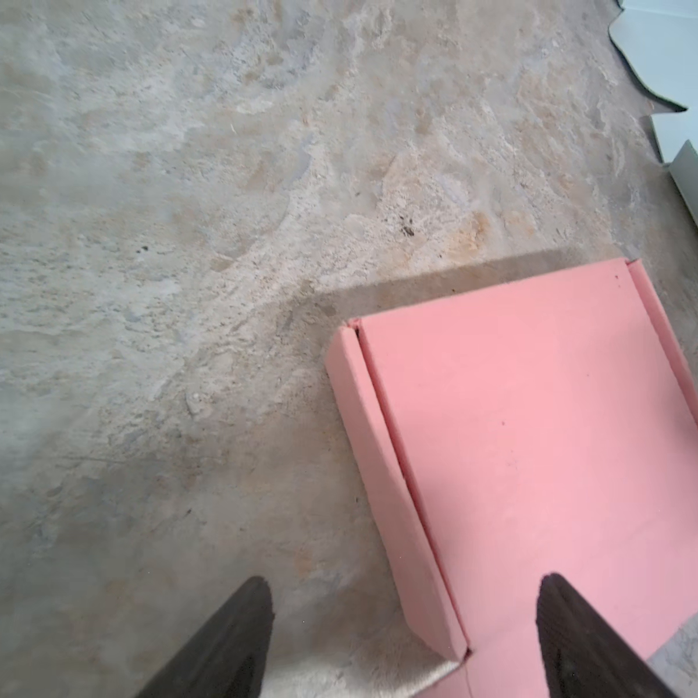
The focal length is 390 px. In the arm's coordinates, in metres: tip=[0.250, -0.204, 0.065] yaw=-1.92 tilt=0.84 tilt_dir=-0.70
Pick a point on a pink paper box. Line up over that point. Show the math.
Pink paper box: at (533, 437)
Where the gripper would land: (342, 564)
Offset right in the image ≈ 0.059 m
Offset up in the image ≈ 0.042 m
Image right, in the arm's axes = (cos(yaw), sin(yaw)) = (cos(-1.92), sin(-1.92)) = (-0.342, -0.940)
Image up, in the arm's axes = (-sin(yaw), cos(yaw)) = (0.940, -0.342)
Move = offset right · image right + offset up · image up = 0.059 · (-0.342, -0.940) + 0.042 · (0.940, -0.342) = (0.019, -0.070) m
New position = tip + move = (0.250, -0.204) + (0.019, -0.070) = (0.269, -0.274) m
Distance to move = √(0.019² + (-0.070)²) = 0.073 m
Lined up before moving (within 0.02 m)? 0.073 ≥ 0.02, so no
